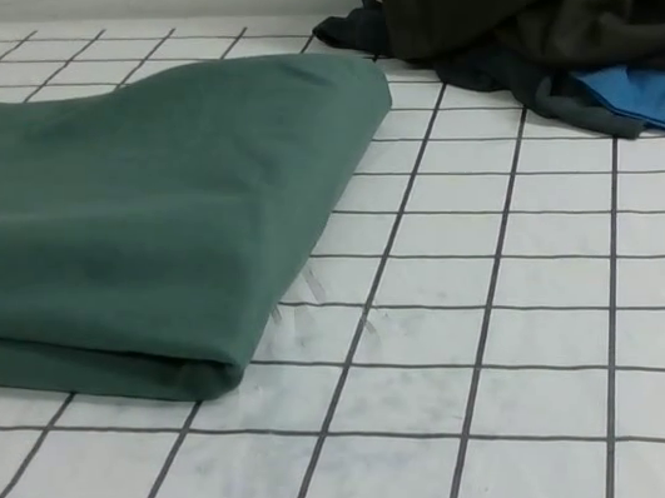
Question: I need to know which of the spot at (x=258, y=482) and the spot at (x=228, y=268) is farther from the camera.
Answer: Comparing the spot at (x=228, y=268) and the spot at (x=258, y=482), the more distant object is the spot at (x=228, y=268).

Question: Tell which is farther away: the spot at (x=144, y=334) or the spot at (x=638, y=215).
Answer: Of the two, the spot at (x=144, y=334) and the spot at (x=638, y=215), the farther is the spot at (x=638, y=215).

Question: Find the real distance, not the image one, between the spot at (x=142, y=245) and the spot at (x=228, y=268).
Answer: The spot at (x=228, y=268) lies at a distance from the spot at (x=142, y=245) of about 0.036m.

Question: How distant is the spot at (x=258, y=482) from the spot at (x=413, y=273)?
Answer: Going straight from the spot at (x=413, y=273) to the spot at (x=258, y=482) covers 0.138m.

